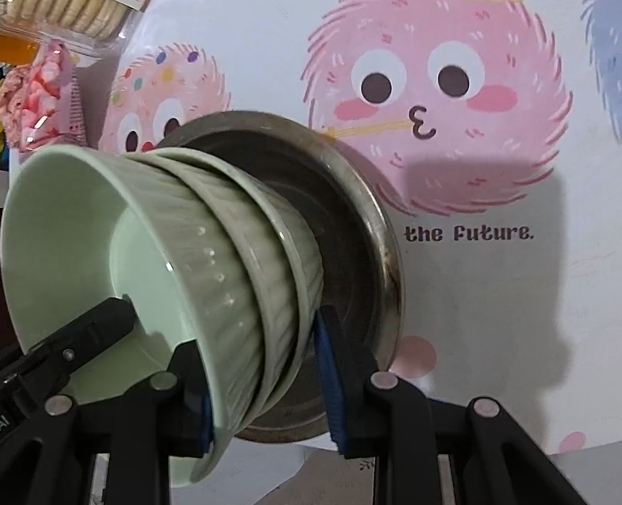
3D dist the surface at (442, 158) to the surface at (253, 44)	5.7 inches
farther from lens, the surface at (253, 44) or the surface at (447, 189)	The surface at (253, 44)
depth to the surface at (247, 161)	7.2 inches
